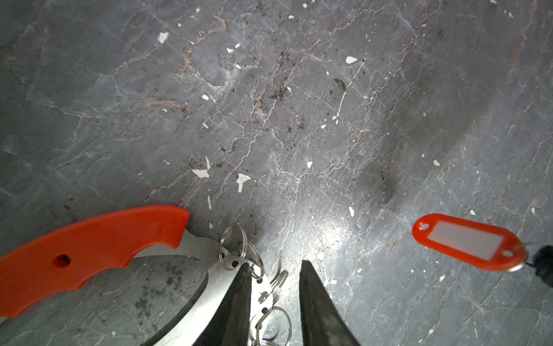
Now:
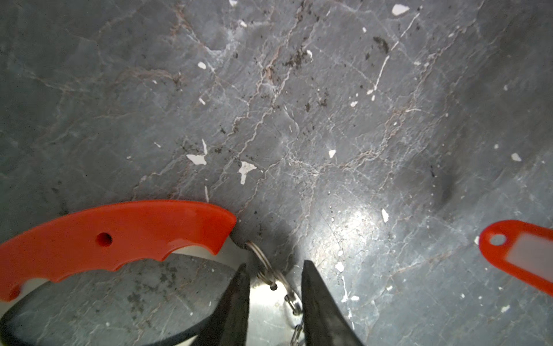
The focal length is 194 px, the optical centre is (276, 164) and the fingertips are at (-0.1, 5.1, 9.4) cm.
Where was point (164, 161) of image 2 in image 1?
[172, 175]
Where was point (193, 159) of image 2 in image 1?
[198, 173]
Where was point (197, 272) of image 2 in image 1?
[201, 273]
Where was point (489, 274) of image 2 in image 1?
[428, 251]
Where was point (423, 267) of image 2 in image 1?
[382, 250]
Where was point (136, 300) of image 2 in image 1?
[143, 306]
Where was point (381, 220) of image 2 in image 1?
[349, 215]
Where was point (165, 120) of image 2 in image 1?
[174, 141]
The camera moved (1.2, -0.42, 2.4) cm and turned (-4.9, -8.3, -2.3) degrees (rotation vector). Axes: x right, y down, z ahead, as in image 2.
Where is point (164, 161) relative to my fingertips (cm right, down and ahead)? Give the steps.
Same point in image 1: (172, 175)
Lens distortion: small
Without the rotation = (172, 175) rotated by (4.9, 8.3, 2.3) degrees = (206, 155)
Parallax in x = 206 - 164 = 42 px
Pixels from centre = 206 - 276 = -70 px
Depth = (focal length × move right - pixels from centre × move ahead) / parallax = (194 × 1.2 - (-70) × 2.4) / 42 = (232.8 - (-168)) / 42 = 400.8 / 42 = 9.5 cm
Right of the camera = (x - centre x) × depth / focal length = (164 - 276) × 9.5 / 194 = -5.5 cm
Down from the camera = (y - centre y) × depth / focal length = (161 - 164) × 9.5 / 194 = -0.1 cm
Offset = (right, down, depth) - fingertips = (-5.5, -0.1, 9.5) - (-0.1, 5.1, 9.4) = (-5.4, -5.2, 0.1) cm
Between the fingers? no
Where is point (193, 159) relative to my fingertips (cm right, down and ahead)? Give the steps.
Same point in image 1: (198, 173)
Lens distortion: small
Without the rotation = (198, 173) rotated by (4.9, 8.3, 2.3) degrees = (229, 154)
Parallax in x = 229 - 193 = 36 px
Pixels from centre = 229 - 276 = -47 px
Depth = (focal length × move right - pixels from centre × move ahead) / parallax = (194 × 1.2 - (-47) × 2.4) / 36 = (232.8 - (-112.8)) / 36 = 345.6 / 36 = 9.6 cm
Right of the camera = (x - centre x) × depth / focal length = (193 - 276) × 9.6 / 194 = -4.1 cm
Down from the camera = (y - centre y) × depth / focal length = (159 - 164) × 9.6 / 194 = -0.2 cm
Offset = (right, down, depth) - fingertips = (-4.1, -0.2, 9.6) - (-0.1, 5.1, 9.4) = (-4.0, -5.3, 0.2) cm
Between the fingers? no
